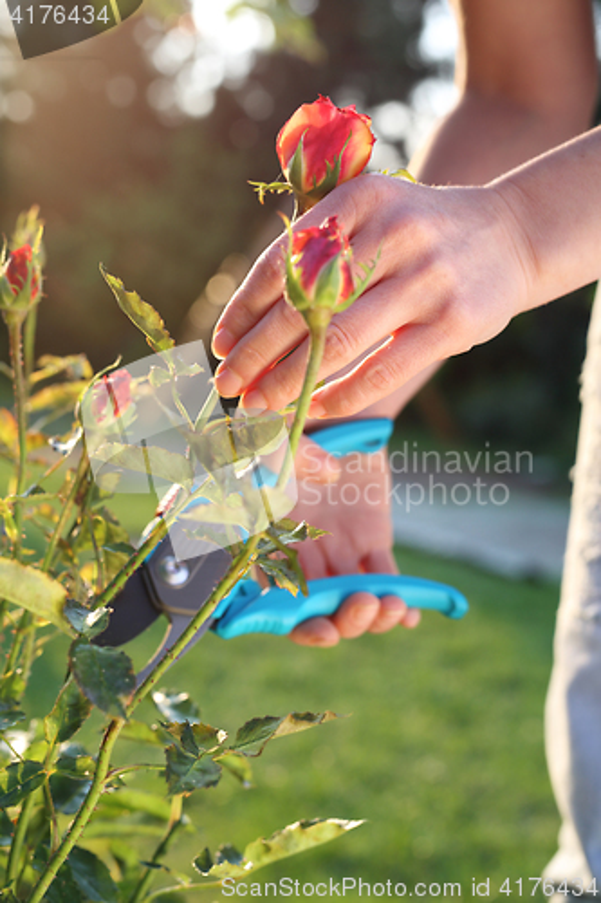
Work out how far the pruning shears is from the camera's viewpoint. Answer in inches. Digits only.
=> 25.5
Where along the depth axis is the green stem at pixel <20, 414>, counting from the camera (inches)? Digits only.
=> 18.8
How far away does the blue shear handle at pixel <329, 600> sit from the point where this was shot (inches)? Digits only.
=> 27.4
